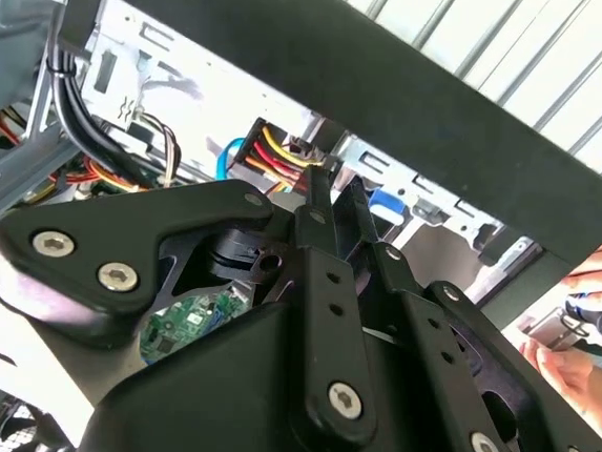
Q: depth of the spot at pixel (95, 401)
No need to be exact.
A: Estimated at 6 centimetres.
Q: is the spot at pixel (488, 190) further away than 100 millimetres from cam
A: Yes
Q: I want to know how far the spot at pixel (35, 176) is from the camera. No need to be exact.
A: I'd estimate 25 centimetres.
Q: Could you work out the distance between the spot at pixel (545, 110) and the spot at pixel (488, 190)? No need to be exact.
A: It comes to 21 centimetres.
